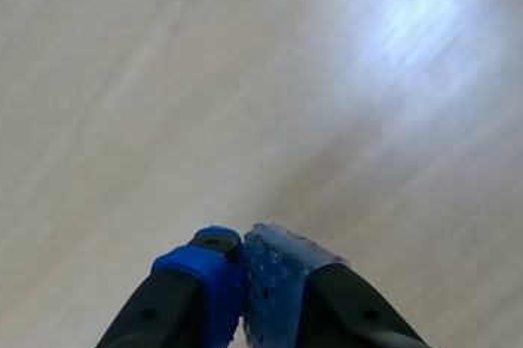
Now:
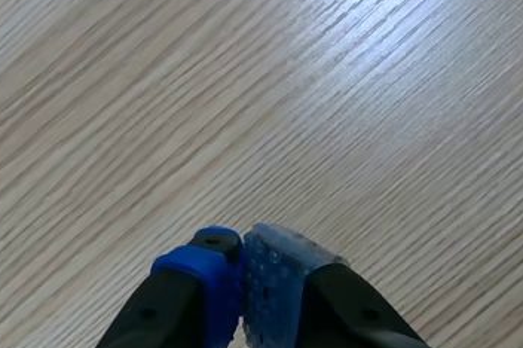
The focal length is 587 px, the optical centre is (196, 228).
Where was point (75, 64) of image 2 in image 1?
hidden
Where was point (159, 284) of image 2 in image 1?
on the gripper
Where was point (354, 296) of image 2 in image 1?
on the gripper
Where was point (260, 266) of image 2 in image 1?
on the gripper
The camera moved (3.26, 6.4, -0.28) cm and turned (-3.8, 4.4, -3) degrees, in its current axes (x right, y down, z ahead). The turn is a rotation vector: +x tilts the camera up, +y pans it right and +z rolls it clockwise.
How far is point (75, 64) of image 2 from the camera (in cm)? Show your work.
Same point in image 1: hidden, so can't triangulate
Estimated depth ≈ 19.6 cm
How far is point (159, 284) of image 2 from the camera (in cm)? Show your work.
Same point in image 1: it moves with the camera, so can't triangulate
Estimated depth ≈ 8.8 cm
